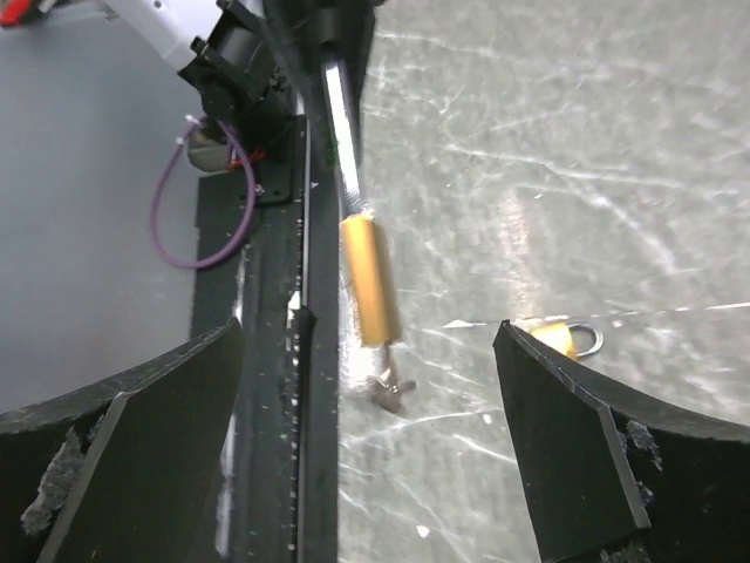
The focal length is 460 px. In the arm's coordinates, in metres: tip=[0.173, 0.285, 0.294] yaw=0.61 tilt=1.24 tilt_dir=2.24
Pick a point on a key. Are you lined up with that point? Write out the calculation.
Key: pixel (389, 388)
Where the gripper would land, going straight down: (369, 339)
Offset right in the image ≈ -0.040 m (measured parallel to the ground, though from here the point appears right of the landing spot)
Offset up in the image ≈ 0.021 m (measured parallel to the ground, though from here the point appears below the landing spot)
Image right, in the arm's axes = (cos(yaw), sin(yaw)) = (cos(0.61), sin(0.61)) = (0.820, 0.573)
Image up, in the arm's axes = (-sin(yaw), cos(yaw)) = (-0.573, 0.820)
Move = offset right × image right + offset up × image up = -0.040 × (0.820, 0.573) + 0.021 × (-0.573, 0.820) = (-0.045, -0.006) m
New position = tip + move = (0.173, 0.285) + (-0.045, -0.006) = (0.128, 0.279) m
Length of the move = √((-0.045)² + (-0.006)²) = 0.045 m
Lined up (within 0.02 m)? 0.045 ≥ 0.02, so no
